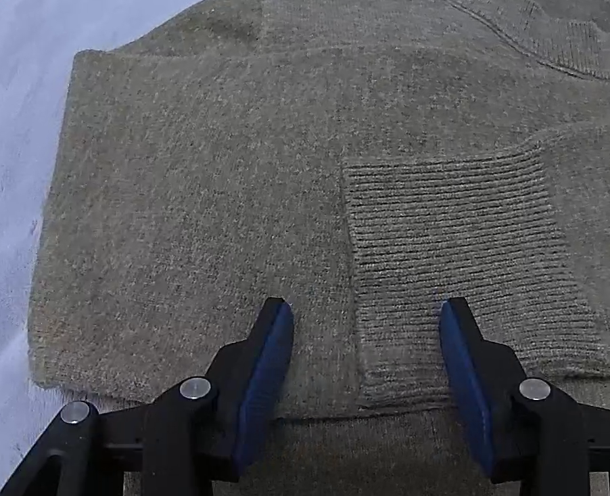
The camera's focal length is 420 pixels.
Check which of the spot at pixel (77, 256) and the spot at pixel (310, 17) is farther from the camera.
spot at pixel (310, 17)
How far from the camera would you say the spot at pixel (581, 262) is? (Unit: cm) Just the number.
11.4
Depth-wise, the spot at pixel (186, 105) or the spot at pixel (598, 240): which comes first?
spot at pixel (598, 240)
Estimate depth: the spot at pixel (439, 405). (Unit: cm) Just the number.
10.7
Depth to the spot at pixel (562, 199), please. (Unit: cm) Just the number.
12.3
